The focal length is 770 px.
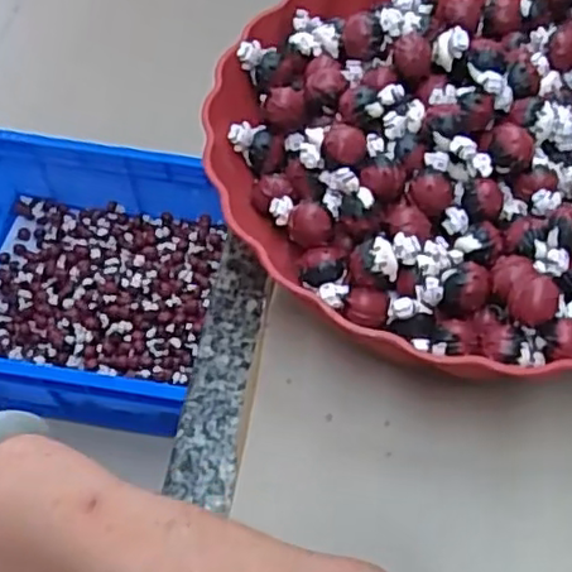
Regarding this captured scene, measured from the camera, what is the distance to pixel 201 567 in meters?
0.205

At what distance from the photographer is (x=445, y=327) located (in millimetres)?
305

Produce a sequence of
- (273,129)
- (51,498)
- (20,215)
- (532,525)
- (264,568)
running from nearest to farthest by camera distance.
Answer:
1. (264,568)
2. (51,498)
3. (532,525)
4. (273,129)
5. (20,215)

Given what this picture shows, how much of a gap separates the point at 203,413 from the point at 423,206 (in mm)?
128

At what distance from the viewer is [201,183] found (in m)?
1.245

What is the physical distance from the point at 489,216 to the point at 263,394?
123mm

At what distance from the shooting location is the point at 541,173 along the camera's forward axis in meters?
0.330

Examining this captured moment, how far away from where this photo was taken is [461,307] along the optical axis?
30.5 cm

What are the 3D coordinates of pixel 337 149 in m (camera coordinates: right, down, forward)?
(0.022, -0.057, 0.324)

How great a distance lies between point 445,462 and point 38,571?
151mm

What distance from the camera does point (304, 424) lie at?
31.1 cm

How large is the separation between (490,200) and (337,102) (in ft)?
0.265

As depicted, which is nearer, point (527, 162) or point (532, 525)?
point (532, 525)

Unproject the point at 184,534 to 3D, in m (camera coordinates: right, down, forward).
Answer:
(-0.028, 0.069, 0.214)

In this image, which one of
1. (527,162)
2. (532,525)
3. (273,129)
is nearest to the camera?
(532,525)

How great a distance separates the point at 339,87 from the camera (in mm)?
349

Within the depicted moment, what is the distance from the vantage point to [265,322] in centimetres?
34.0

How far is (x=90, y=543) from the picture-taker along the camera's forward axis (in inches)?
8.55

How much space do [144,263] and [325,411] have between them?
0.929 m

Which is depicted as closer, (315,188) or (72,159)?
(315,188)

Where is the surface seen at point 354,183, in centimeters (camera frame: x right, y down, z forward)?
(2.9, -4.2, 32.2)

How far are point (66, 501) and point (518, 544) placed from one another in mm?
161

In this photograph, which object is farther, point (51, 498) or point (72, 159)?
point (72, 159)
